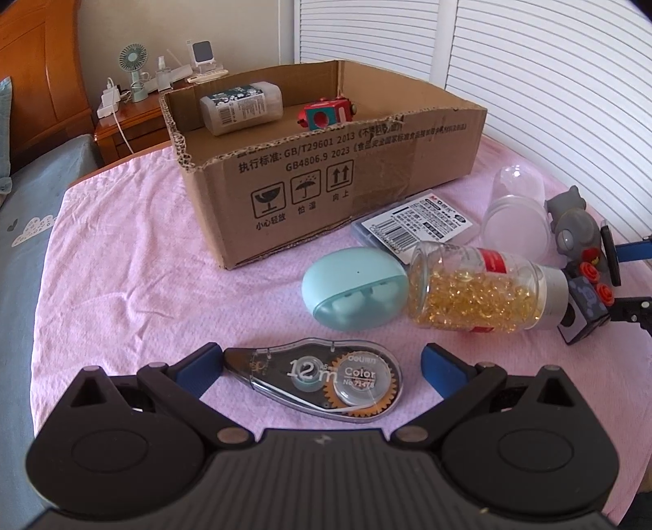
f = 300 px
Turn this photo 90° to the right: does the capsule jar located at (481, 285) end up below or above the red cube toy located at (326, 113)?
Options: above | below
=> below
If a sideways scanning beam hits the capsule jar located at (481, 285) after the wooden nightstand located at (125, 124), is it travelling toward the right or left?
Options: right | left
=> right
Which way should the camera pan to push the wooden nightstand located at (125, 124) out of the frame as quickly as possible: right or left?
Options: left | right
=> right
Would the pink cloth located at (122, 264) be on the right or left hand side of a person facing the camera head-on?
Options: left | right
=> right
